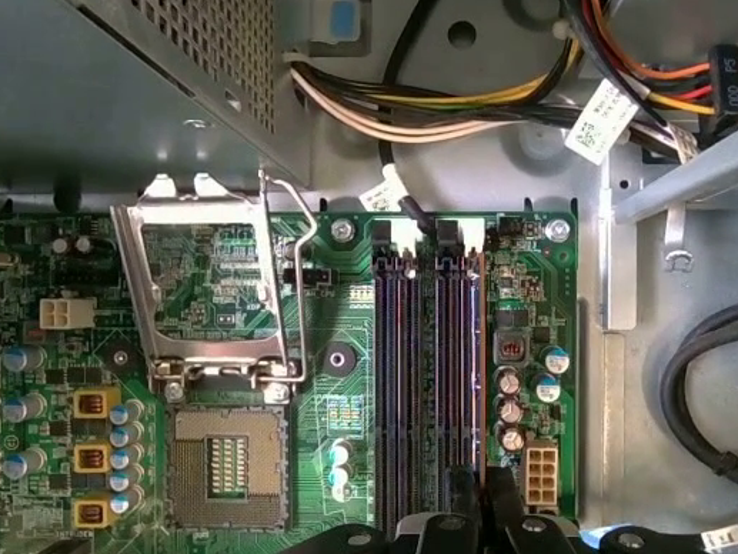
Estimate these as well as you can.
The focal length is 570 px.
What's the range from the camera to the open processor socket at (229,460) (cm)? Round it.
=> 19 centimeters, roughly.
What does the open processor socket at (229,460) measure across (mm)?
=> Something like 39 millimeters.
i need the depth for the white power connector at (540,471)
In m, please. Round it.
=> The white power connector at (540,471) sits about 0.18 meters away.
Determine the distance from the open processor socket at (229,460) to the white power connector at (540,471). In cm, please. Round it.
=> ~10 centimeters
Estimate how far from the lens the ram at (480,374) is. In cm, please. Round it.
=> Depth: 18 centimeters.
